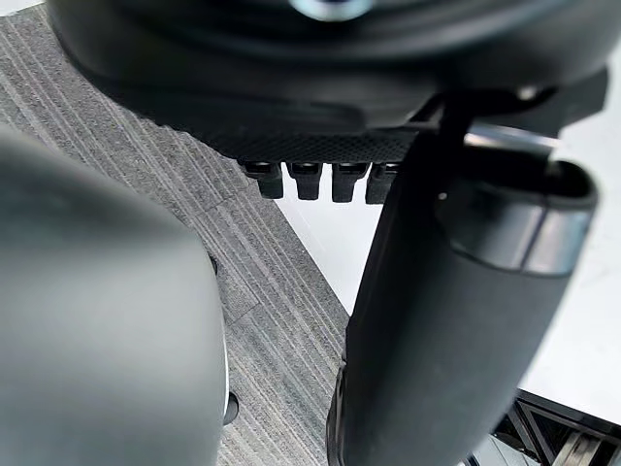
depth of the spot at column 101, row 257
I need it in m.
Around 0.109 m
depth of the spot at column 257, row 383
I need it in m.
Around 0.601 m
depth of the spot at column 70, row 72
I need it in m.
Around 0.488 m
